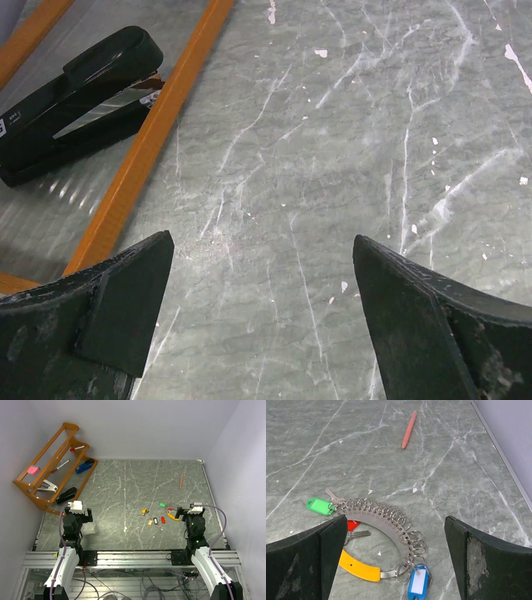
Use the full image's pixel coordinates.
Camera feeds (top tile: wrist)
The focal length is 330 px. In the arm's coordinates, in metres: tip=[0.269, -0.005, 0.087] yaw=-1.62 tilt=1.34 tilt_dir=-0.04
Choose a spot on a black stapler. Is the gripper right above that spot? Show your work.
Black stapler: at (75, 92)
Going straight down, the gripper lands at: (271, 284)
Error right in the image: about -0.135 m
Error up in the image: about 0.118 m
Image right, in the arm's axes = (cos(yaw), sin(yaw)) = (cos(-1.62), sin(-1.62)) = (-0.049, -0.999)
Image up, in the arm's axes = (-sin(yaw), cos(yaw)) = (0.999, -0.049)
Move = error right * image right + error up * image up = -0.135 * (-0.049, -0.999) + 0.118 * (0.999, -0.049) = (0.124, 0.129) m
Goal = tip + move = (0.269, -0.005) + (0.124, 0.129) = (0.393, 0.124) m
Distance to move = sqrt(0.124^2 + 0.129^2) = 0.179 m
Lined up (within 0.02 m)? 0.179 >= 0.02, so no
